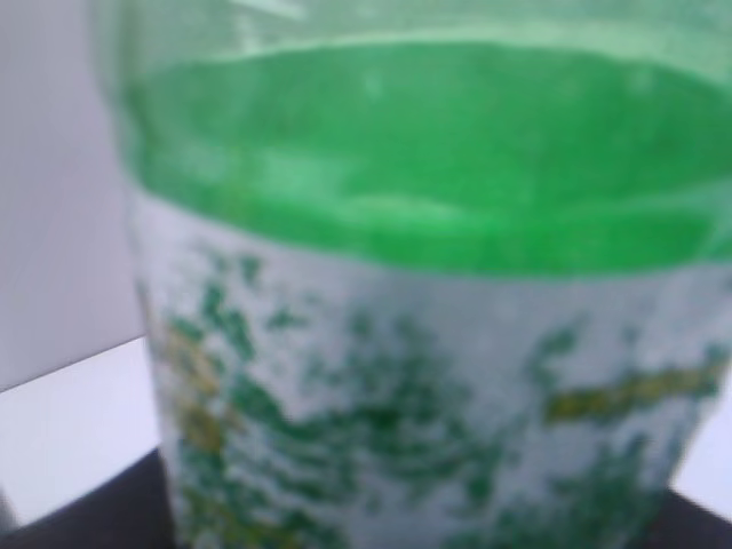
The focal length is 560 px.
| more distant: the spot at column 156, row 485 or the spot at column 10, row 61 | spot at column 10, row 61 |
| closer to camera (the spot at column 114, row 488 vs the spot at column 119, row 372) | spot at column 114, row 488 |
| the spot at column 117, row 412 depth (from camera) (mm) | 271 |
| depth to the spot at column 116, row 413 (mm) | 271 |
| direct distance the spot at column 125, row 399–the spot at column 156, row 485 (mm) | 226 |
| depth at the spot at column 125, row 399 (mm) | 278 |
